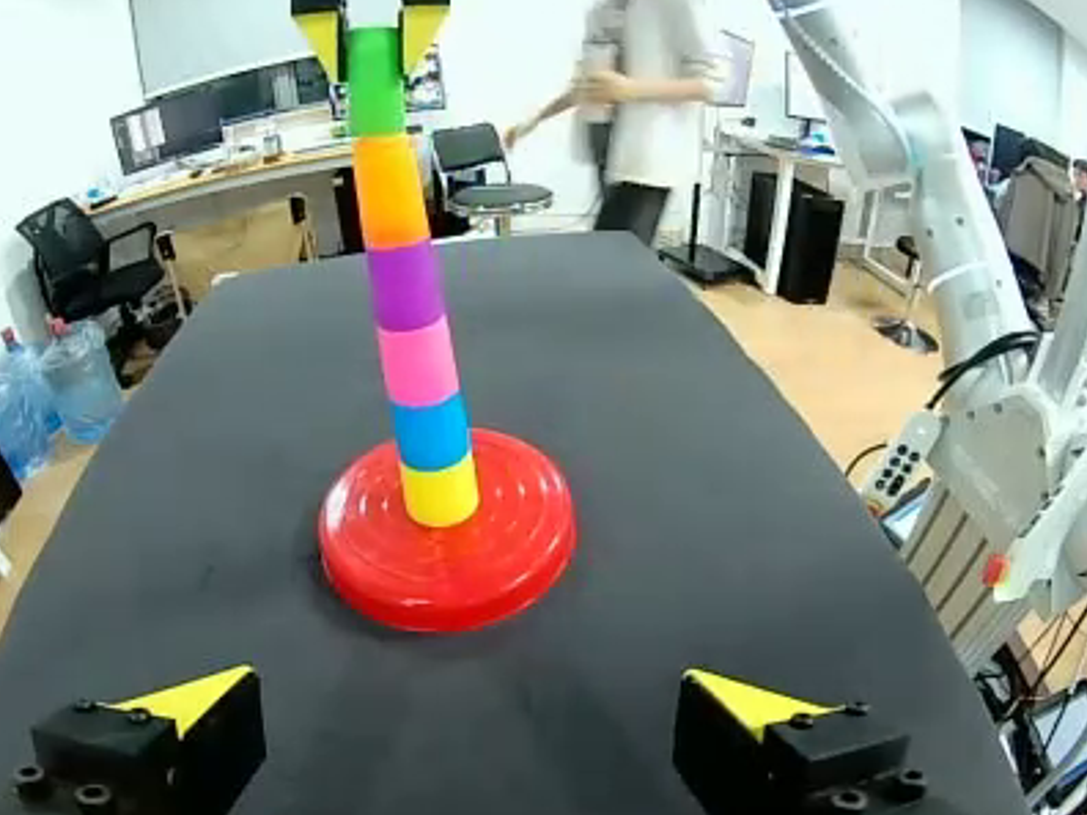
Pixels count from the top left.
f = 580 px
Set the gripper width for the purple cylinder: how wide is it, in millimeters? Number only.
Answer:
34
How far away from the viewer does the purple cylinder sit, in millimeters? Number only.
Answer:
271
